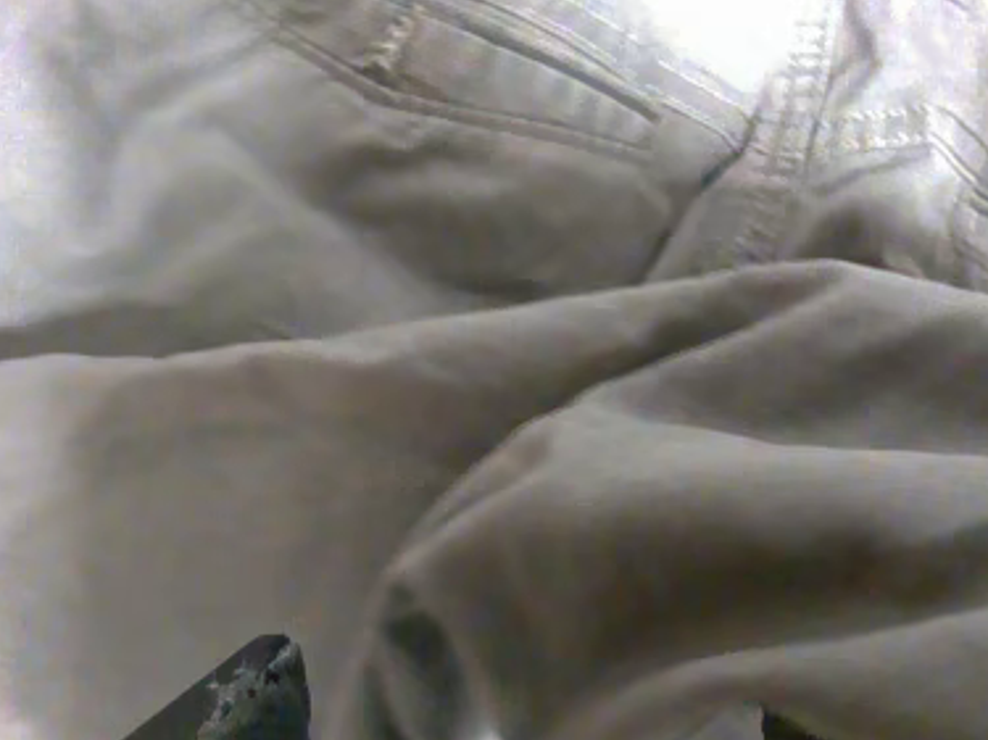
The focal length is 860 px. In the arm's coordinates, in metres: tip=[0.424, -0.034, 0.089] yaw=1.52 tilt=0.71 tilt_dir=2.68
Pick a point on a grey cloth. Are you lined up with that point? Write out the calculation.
Grey cloth: pixel (633, 309)
Spot straight below the gripper: (401, 613)
Offset right in the picture: about 0.051 m
Offset up in the picture: about 0.068 m
Picture right, in the arm's axes = (cos(yaw), sin(yaw)) = (cos(1.52), sin(1.52)) = (0.051, 0.999)
Picture up, in the arm's axes = (-sin(yaw), cos(yaw)) = (-0.999, 0.051)
Move = offset right * picture right + offset up * picture up = 0.051 * (0.051, 0.999) + 0.068 * (-0.999, 0.051) = (-0.065, 0.054) m
Target = tip + move = (0.424, -0.034) + (-0.065, 0.054) = (0.359, 0.020) m
Length of the move = sqrt((-0.065)^2 + 0.054^2) = 0.085 m
Lined up (within 0.02 m)? 0.085 >= 0.02, so no
